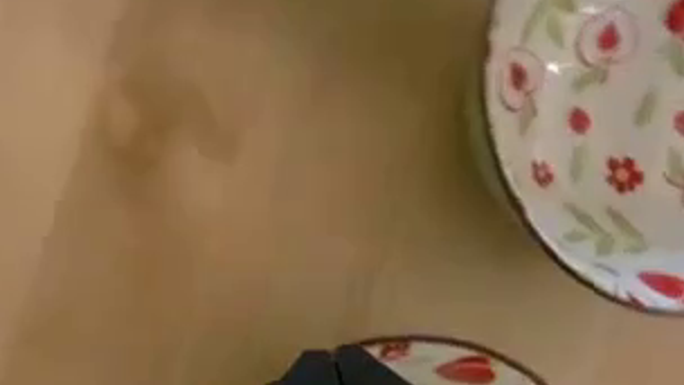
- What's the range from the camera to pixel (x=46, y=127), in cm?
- 21.0 centimetres
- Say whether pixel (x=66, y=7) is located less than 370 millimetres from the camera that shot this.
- yes
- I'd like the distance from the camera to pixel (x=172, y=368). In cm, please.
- 21.7 centimetres
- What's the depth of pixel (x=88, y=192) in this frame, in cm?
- 21.3 centimetres
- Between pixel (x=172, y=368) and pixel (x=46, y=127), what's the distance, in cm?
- 8.2 centimetres
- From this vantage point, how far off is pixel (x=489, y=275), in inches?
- 10.1 inches
